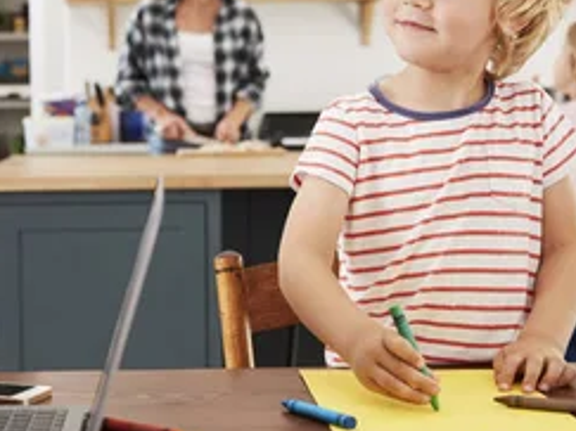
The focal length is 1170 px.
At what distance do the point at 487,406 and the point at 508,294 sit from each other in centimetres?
40

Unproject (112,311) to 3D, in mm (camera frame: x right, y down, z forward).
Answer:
(-428, 235, 2851)

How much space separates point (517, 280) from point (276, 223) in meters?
1.62

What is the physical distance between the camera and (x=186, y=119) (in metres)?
4.38

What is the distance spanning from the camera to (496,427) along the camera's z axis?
1.02m

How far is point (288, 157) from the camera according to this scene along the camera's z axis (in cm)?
328

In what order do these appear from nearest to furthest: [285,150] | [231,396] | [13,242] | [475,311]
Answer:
[231,396] < [475,311] < [13,242] < [285,150]

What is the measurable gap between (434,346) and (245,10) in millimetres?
3078

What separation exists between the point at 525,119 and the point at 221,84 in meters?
2.92

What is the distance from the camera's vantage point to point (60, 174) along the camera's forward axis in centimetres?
278

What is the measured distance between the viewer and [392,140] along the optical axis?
1.50 meters

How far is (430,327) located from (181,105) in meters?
3.02

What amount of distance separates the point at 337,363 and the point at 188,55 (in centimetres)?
298

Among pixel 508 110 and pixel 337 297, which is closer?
pixel 337 297

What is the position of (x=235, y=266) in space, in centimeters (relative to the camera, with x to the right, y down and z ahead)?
(-6, 6, 139)

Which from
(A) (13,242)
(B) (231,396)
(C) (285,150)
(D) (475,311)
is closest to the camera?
(B) (231,396)

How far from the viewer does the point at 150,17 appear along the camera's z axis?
14.0ft

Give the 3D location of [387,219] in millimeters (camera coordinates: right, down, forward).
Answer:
(122, 3, 1494)

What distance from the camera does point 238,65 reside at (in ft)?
14.3

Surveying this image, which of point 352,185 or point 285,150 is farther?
point 285,150

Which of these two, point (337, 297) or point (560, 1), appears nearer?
point (337, 297)

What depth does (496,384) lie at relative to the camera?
1.17m

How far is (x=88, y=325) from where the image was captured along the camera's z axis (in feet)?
9.31
